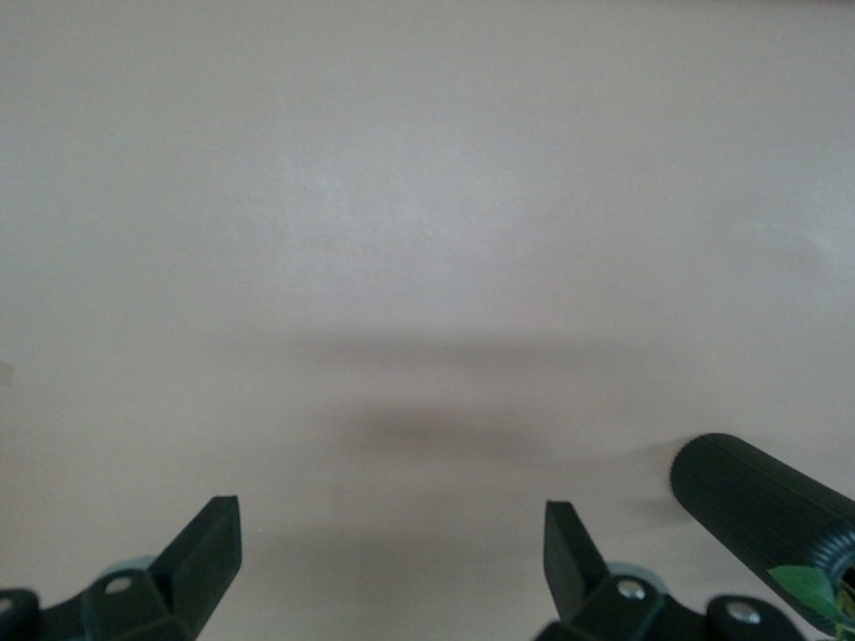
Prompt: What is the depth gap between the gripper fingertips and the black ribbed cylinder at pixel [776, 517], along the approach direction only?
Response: 22 centimetres

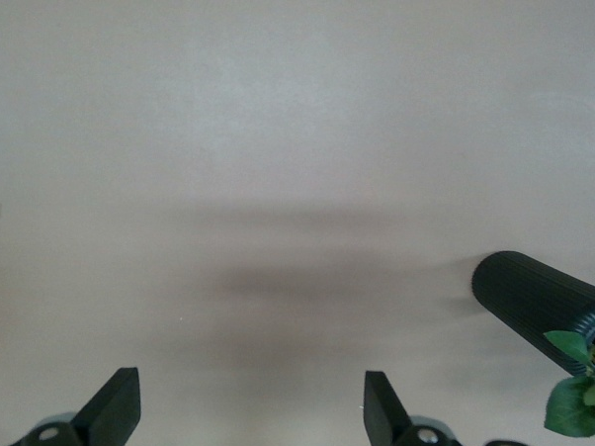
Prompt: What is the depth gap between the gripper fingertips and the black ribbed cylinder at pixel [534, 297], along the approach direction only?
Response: 28 centimetres

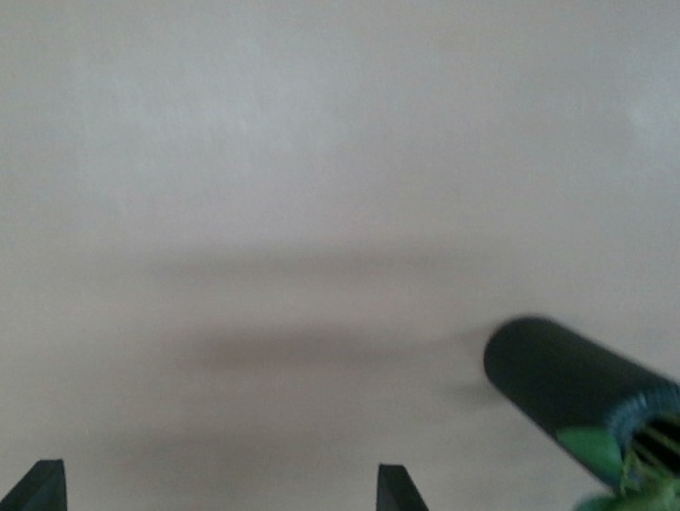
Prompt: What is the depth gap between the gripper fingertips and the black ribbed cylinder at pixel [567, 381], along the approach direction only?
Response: 27 centimetres

